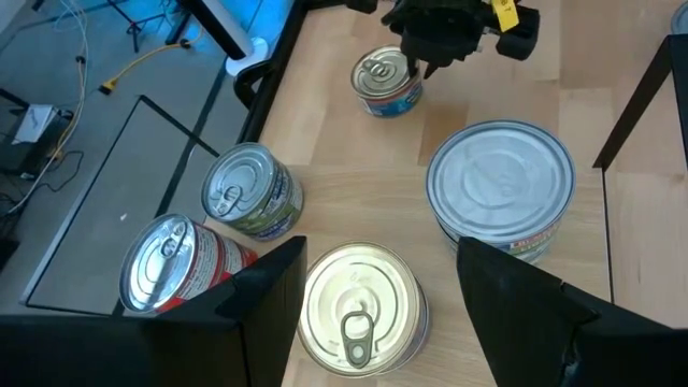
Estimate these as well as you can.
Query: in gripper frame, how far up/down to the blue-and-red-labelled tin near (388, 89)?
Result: You'd move 3.4 cm up.
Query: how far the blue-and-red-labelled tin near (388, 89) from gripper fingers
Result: 33.0 cm, roughly.
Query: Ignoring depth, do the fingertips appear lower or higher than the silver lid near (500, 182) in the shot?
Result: In the shot, the fingertips appear lower than the silver lid near (500, 182).
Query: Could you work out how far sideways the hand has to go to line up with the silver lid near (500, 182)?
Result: Around 8.6 cm to the right.
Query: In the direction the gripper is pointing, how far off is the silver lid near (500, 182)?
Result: Something like 11.2 cm.
